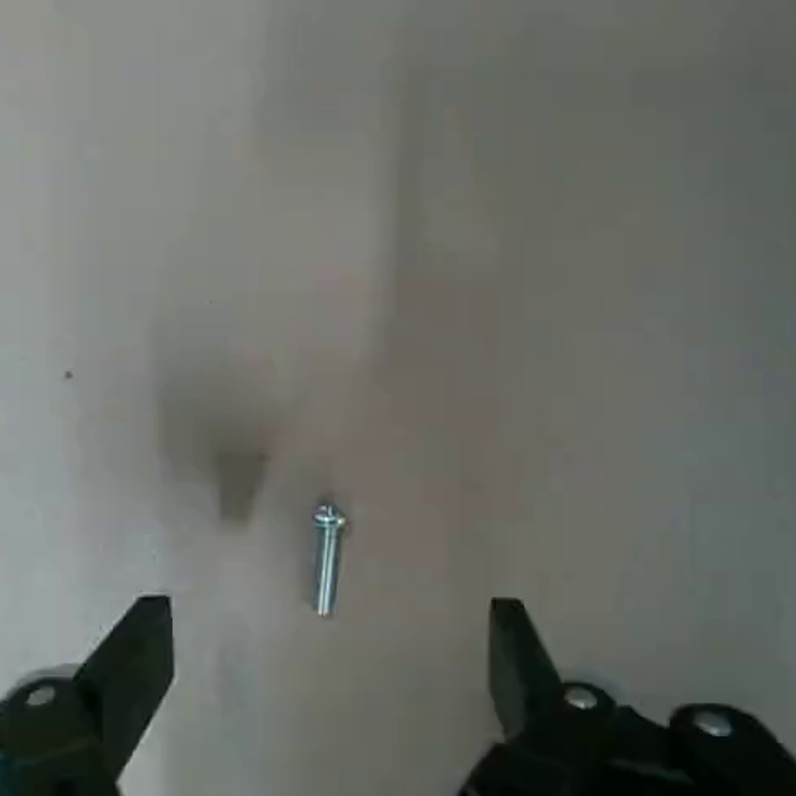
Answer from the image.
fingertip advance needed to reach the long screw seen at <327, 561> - 3.0 cm
